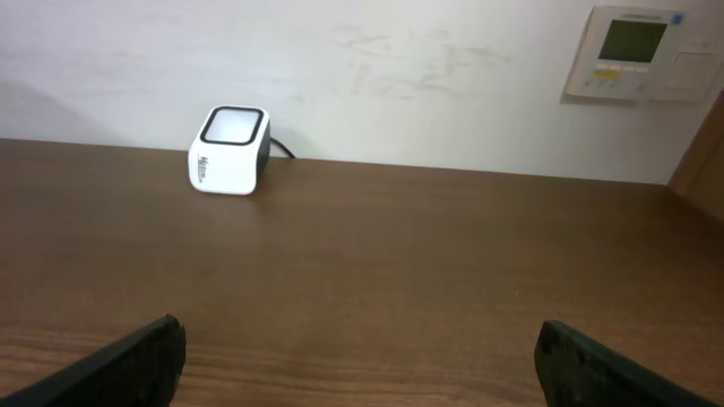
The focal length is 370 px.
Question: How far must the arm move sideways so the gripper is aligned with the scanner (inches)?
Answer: 6.7 inches left

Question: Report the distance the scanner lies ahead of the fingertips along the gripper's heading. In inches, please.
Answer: 15.4 inches

